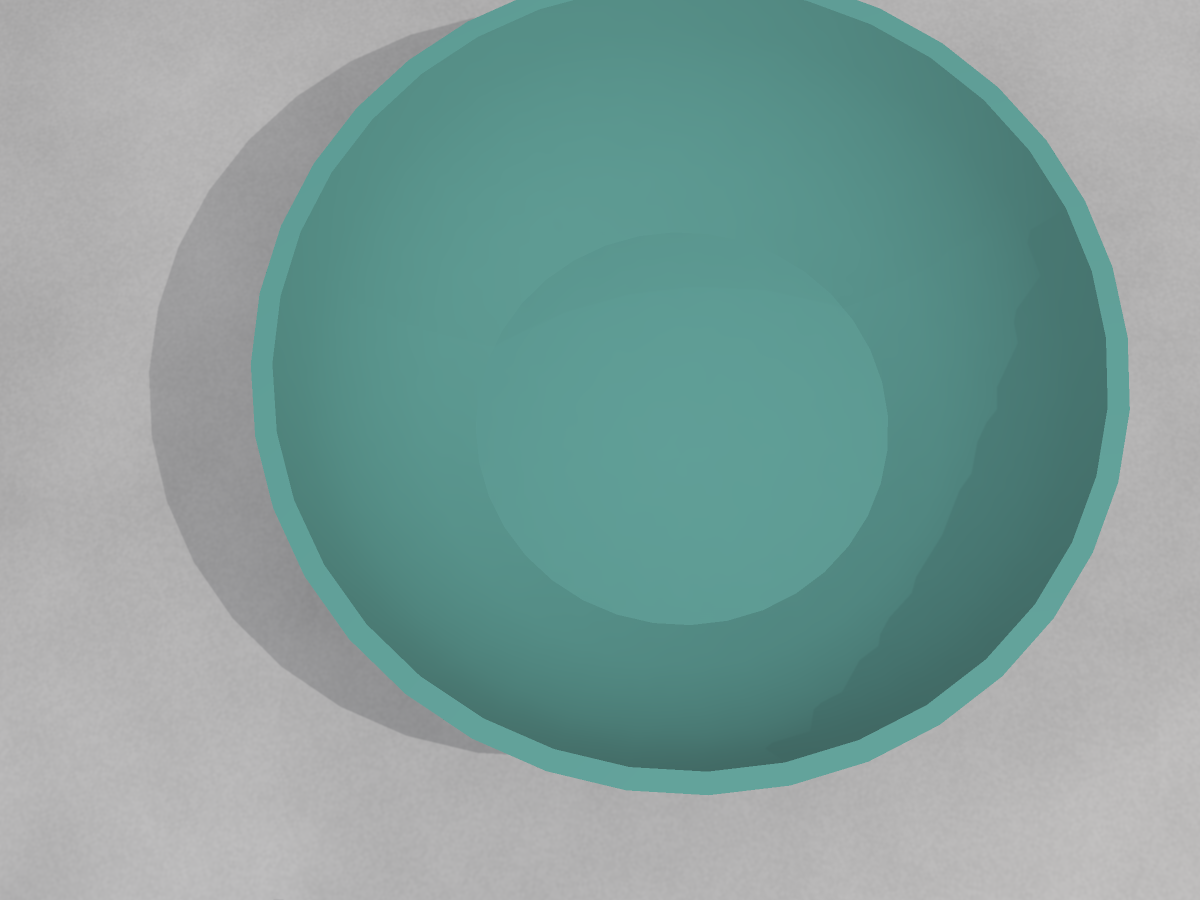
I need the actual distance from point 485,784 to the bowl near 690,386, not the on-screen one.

around 6.9 cm

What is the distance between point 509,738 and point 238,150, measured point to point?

around 11.9 cm

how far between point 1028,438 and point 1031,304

around 2.0 cm

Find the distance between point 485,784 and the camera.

around 26.2 cm

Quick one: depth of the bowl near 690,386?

around 27.6 cm

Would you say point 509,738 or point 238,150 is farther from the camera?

point 238,150

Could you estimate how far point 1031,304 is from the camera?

around 25.8 cm

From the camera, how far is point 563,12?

around 26.1 cm

